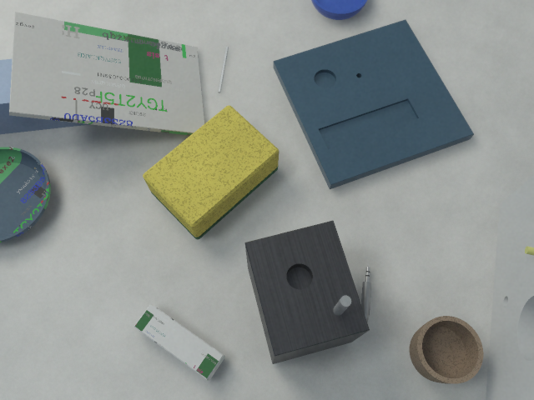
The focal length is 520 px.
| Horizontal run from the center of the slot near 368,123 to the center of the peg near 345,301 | 19.3 cm |
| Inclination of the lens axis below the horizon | 69 deg |
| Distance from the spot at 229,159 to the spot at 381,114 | 15.9 cm |
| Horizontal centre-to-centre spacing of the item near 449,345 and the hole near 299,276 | 12.6 cm |
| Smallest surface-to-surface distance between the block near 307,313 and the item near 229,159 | 4.9 cm |
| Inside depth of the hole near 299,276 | 1.1 cm |
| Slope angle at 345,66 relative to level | 0 deg |
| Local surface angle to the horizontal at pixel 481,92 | 0 deg |
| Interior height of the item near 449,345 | 2.3 cm |
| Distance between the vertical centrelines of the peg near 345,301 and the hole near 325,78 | 23.7 cm |
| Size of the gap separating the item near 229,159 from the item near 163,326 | 6.7 cm |
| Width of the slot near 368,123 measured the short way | 2.3 cm |
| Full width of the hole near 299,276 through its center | 1.9 cm |
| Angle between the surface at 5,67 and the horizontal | 0 deg |
